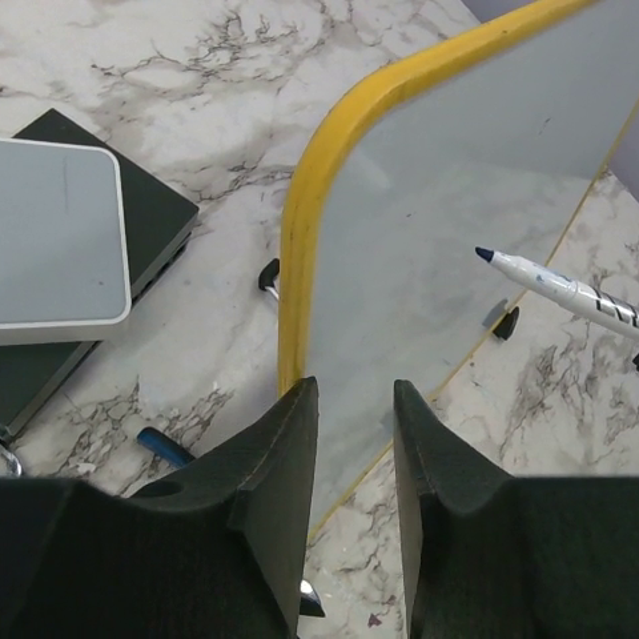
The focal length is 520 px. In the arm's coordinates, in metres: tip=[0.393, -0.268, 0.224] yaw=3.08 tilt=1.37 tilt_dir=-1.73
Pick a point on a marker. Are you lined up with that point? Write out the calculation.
Marker: pixel (574, 296)
Spot straight below the gripper: (219, 496)
Error right in the picture: about 0.060 m
Error up in the picture: about 0.031 m
Picture right, in the arm's axes = (cos(yaw), sin(yaw)) = (cos(3.08), sin(3.08)) = (-0.998, 0.062)
Picture up, in the arm's axes = (-sin(yaw), cos(yaw)) = (-0.062, -0.998)
Move = error right * picture right + error up * picture up = 0.060 * (-0.998, 0.062) + 0.031 * (-0.062, -0.998) = (-0.062, -0.027) m
Goal = tip + move = (0.393, -0.268) + (-0.062, -0.027) = (0.331, -0.295) m
Distance to move = sqrt((-0.062)^2 + (-0.027)^2) = 0.068 m
Lined up (within 0.02 m)? 0.068 >= 0.02, so no
